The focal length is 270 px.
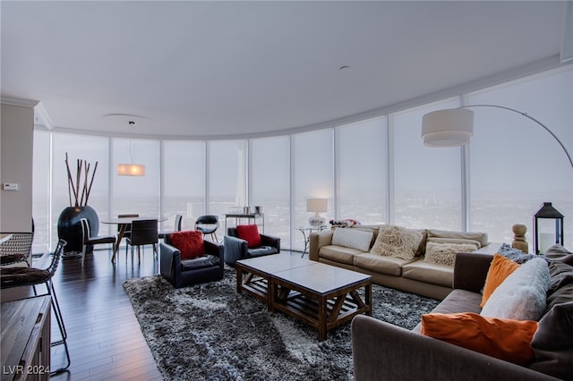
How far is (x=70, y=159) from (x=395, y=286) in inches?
283

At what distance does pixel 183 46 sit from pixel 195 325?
9.38ft

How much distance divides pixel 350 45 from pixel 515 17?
4.75 feet

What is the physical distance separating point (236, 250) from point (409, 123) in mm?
3721

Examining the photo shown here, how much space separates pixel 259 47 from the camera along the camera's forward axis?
286 cm

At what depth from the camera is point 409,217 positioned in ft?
15.4

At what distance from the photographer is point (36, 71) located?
10.8ft

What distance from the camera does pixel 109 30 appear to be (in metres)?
2.52

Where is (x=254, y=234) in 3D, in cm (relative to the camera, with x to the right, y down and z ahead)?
(-59, 83, 504)

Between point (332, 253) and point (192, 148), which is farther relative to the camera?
point (192, 148)

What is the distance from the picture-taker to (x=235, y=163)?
7.25 m

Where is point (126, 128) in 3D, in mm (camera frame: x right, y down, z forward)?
(-3673, -1430, 6207)

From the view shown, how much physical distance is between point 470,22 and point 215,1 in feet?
7.51

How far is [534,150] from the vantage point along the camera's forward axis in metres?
3.47

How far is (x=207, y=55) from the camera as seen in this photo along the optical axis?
9.93ft

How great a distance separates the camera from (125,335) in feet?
8.38

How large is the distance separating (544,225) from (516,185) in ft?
2.57

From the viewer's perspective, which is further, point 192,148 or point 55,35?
point 192,148

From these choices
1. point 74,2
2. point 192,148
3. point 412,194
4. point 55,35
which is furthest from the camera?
point 192,148

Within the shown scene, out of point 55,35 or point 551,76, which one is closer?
point 55,35

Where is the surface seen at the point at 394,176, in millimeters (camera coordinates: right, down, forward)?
(1963, -252, 4914)

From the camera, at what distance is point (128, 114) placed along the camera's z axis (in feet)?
17.0

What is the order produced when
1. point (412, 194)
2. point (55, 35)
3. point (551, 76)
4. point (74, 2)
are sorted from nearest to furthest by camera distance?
point (74, 2)
point (55, 35)
point (551, 76)
point (412, 194)
